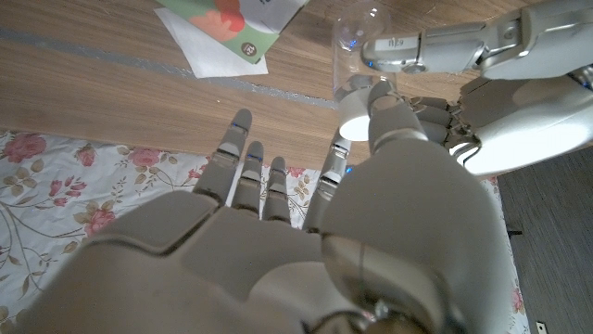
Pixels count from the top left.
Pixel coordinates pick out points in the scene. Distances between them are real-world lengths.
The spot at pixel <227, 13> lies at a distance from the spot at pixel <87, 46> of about 25.5 cm.
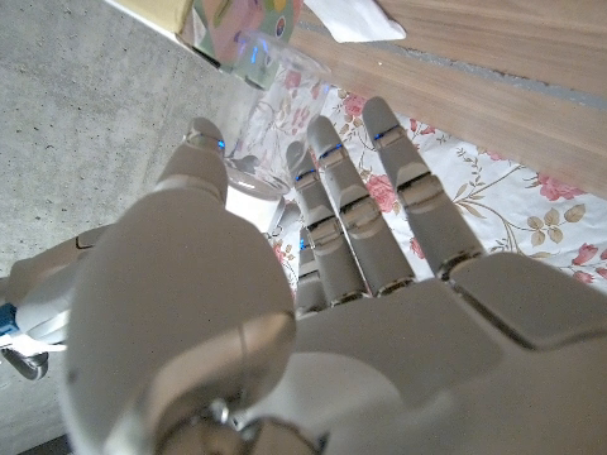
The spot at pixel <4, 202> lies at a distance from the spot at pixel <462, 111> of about 91.9 cm.
